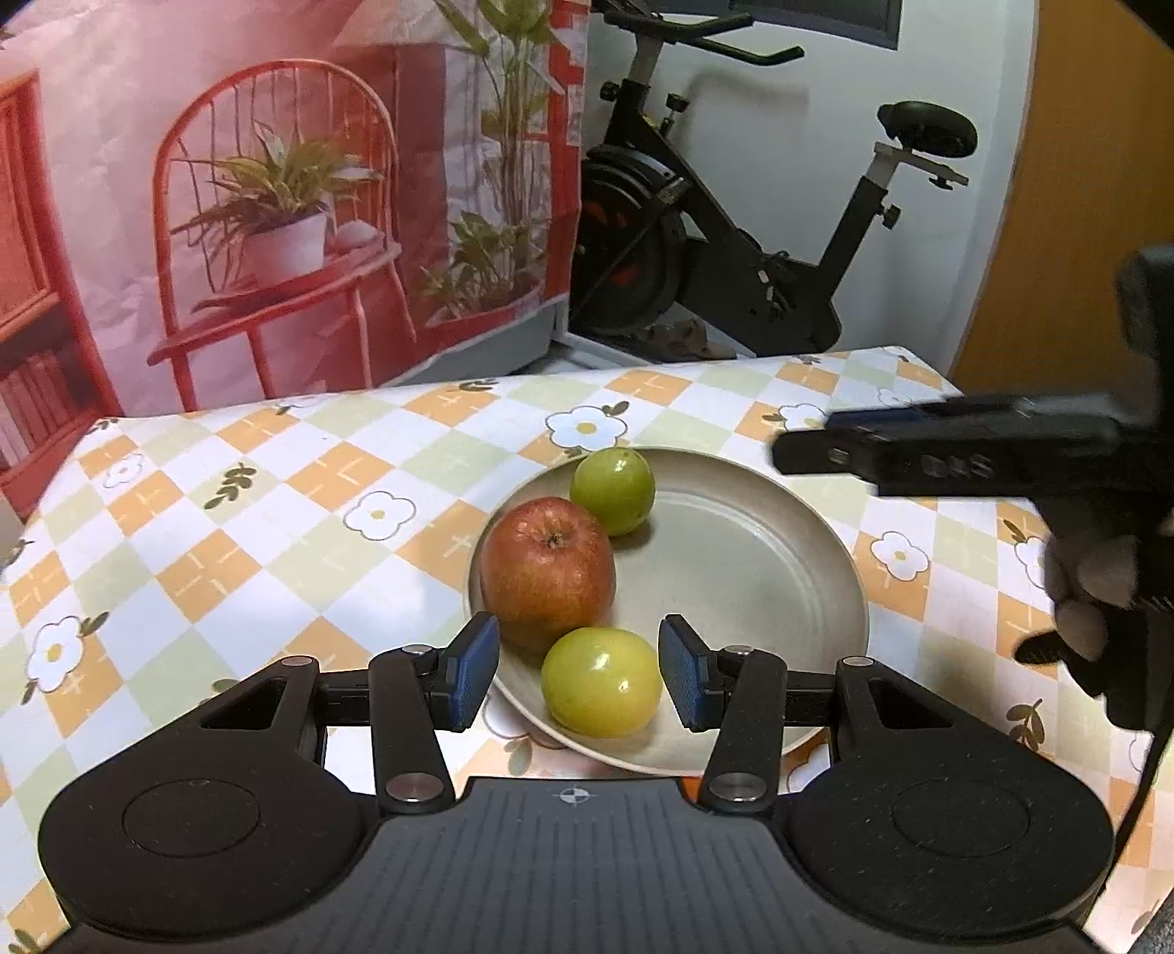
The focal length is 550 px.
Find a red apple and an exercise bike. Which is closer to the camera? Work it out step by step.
Red apple: at (548, 568), depth ≈ 21.8 cm
Exercise bike: at (637, 260), depth ≈ 124.4 cm
Compare the depths: 21.8 < 124.4
Answer: red apple
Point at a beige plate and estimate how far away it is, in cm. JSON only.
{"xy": [731, 551], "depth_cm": 29.5}
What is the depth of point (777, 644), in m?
0.251
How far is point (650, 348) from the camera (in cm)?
138.8
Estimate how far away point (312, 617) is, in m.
0.255
